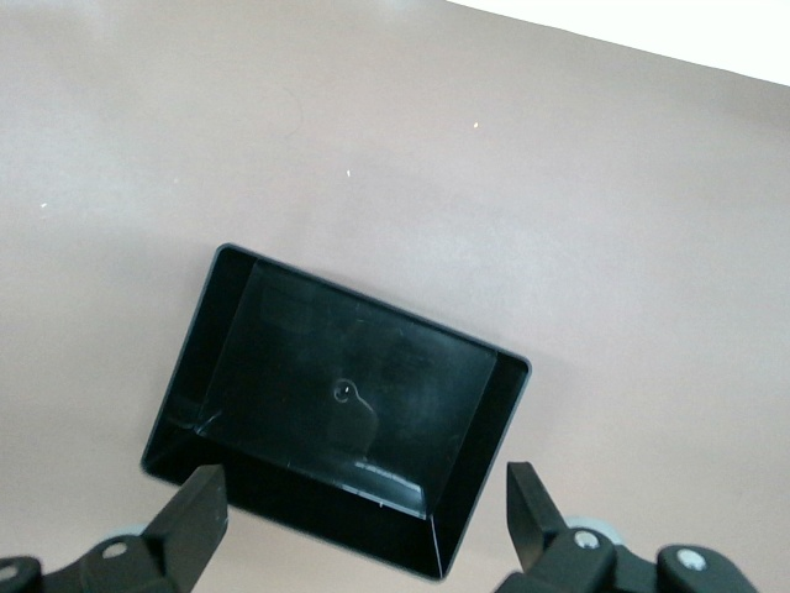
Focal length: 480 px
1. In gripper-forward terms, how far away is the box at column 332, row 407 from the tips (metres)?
approx. 0.385 m
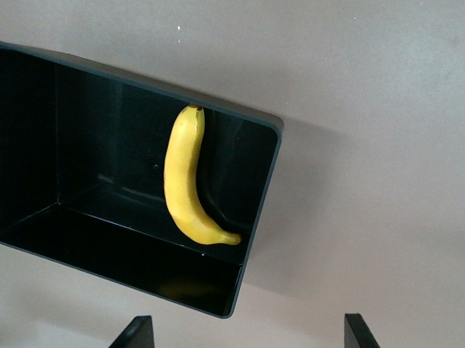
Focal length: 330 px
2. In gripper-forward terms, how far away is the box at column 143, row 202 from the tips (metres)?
approx. 0.309 m
